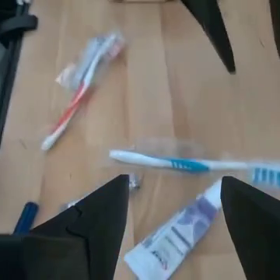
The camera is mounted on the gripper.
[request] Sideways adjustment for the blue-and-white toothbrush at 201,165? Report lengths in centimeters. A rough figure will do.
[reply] 3 cm to the right
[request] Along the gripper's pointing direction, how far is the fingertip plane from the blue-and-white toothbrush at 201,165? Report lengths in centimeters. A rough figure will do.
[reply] 10 cm
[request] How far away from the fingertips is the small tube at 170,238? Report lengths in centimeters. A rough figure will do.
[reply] 10 cm
